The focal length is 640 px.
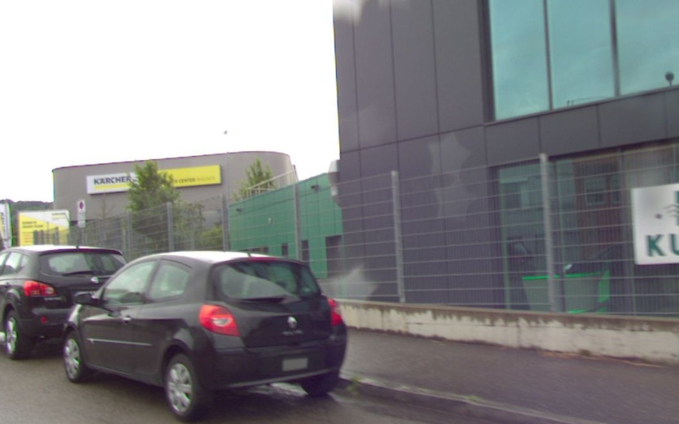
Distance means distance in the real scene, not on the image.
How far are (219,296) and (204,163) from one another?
167 ft

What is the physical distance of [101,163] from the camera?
191 feet

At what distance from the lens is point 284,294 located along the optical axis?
5.90 m

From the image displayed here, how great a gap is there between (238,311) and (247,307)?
106 mm

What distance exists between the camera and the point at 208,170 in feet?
181

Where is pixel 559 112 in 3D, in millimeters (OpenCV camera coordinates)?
(4171, -1832, 11843)

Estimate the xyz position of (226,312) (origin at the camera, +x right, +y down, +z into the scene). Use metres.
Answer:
(-0.96, 0.84, 5.64)

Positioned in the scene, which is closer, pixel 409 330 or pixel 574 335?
pixel 574 335

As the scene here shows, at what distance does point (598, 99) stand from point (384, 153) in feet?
16.6

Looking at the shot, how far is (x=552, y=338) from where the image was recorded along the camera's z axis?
762 centimetres

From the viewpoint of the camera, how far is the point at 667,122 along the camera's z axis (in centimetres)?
1051

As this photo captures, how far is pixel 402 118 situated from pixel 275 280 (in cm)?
853

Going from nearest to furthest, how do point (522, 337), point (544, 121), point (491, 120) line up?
1. point (522, 337)
2. point (544, 121)
3. point (491, 120)

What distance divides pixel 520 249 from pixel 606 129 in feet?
14.6

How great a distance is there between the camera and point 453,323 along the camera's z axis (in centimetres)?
872

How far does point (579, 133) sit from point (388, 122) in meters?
4.58

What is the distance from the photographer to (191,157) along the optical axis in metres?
55.8

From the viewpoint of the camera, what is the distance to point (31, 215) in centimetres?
4609

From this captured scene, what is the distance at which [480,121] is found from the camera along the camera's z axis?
13086 mm

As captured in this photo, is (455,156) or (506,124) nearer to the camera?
(506,124)

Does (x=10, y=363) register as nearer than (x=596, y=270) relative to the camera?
No

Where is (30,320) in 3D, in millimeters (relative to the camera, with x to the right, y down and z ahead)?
(-4123, 1442, 9182)

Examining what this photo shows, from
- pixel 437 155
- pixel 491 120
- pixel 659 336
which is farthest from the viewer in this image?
pixel 437 155
